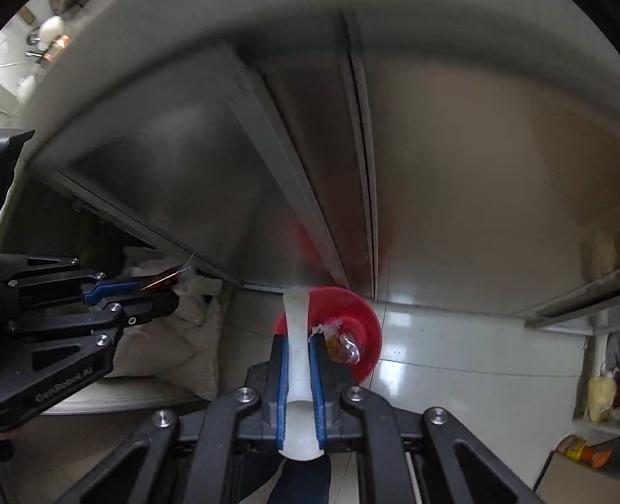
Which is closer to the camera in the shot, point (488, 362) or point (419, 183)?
point (419, 183)

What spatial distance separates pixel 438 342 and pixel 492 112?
61.8 centimetres

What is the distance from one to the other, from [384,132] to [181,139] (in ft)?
0.475

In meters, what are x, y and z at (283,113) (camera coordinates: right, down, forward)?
(-0.016, -0.086, 0.149)

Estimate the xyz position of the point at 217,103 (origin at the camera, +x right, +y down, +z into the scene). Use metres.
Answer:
(-0.056, -0.093, 0.140)

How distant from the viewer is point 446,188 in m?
0.188

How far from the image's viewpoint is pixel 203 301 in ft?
2.013

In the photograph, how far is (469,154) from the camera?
0.471ft

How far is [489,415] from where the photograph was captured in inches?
19.40

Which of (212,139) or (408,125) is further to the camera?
(212,139)

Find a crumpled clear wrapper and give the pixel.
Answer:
(342,345)

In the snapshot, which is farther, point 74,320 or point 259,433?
point 74,320

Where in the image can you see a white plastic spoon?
(298,326)

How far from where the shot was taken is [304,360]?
10.3 centimetres

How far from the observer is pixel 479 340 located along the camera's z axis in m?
0.570

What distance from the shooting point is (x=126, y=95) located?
0.390 ft

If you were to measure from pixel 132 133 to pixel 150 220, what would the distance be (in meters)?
0.205

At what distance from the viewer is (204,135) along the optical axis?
0.562ft

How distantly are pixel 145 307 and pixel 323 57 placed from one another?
0.164m
